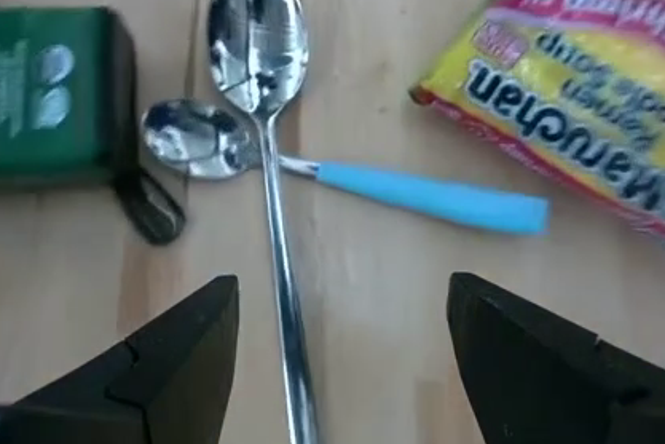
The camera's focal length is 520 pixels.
From the camera's view, a person staring at the silver spoon at pixel 196,138 hears 'look at the packet at pixel 622,66'. Which way do they turn, right or left?
right
Which direction, left or right as seen by the camera, moves the packet at pixel 622,66 horizontally farther from the silver spoon at pixel 196,138?
right
With y measured downward from the top of the image, whose center has the lower y number, the packet at pixel 622,66 or the silver spoon at pixel 196,138?
the packet
